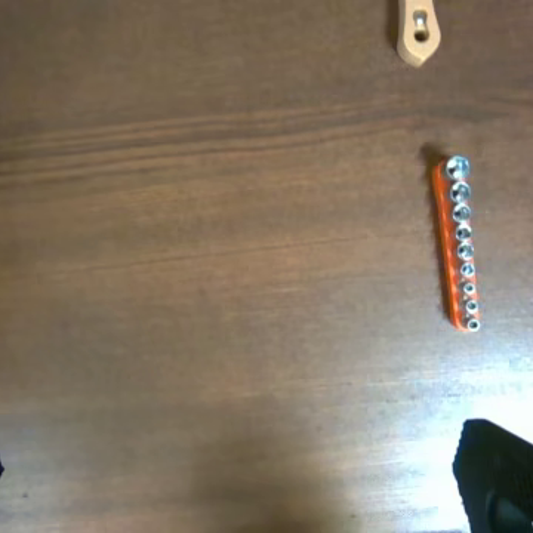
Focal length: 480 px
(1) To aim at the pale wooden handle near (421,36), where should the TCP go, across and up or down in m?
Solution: 0.137 right / 0.078 up
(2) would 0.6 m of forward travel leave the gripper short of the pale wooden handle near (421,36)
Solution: Nope.
